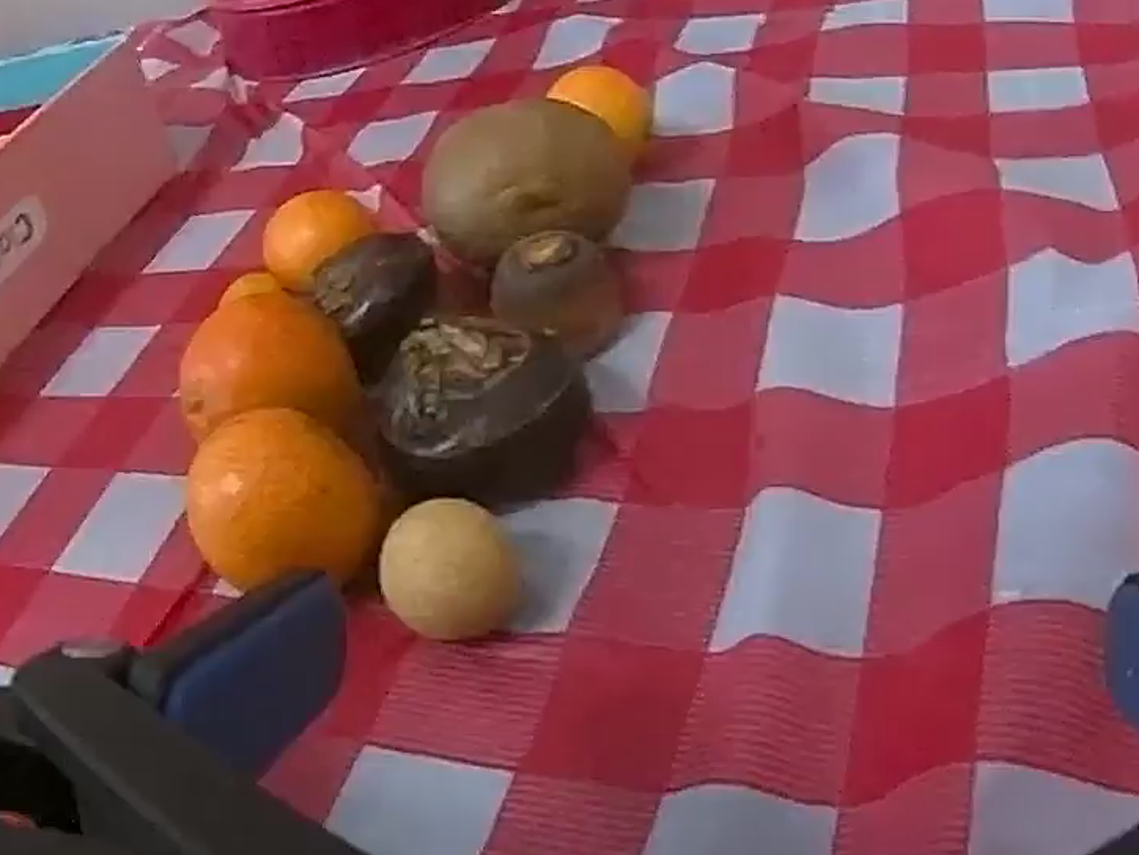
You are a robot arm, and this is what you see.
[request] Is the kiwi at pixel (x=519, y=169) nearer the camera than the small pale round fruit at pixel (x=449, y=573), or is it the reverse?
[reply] The small pale round fruit
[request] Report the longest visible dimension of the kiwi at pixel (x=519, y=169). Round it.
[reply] About 6cm
